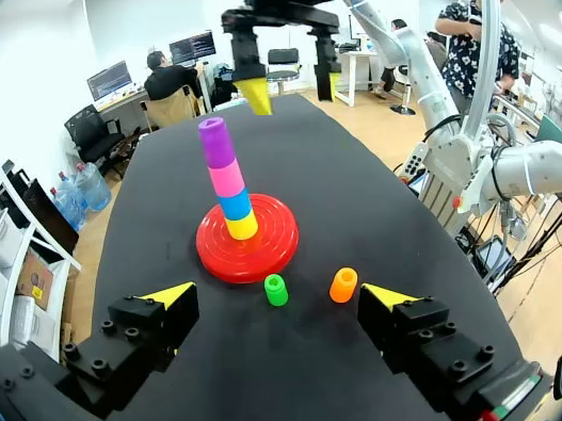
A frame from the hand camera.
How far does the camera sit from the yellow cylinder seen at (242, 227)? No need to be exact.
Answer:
33 cm
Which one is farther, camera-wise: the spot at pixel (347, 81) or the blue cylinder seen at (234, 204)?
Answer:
the spot at pixel (347, 81)
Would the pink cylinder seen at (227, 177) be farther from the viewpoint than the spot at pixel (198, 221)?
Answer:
no
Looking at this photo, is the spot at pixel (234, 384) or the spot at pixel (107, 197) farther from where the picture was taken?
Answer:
the spot at pixel (107, 197)
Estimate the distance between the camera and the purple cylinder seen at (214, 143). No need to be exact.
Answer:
24 cm
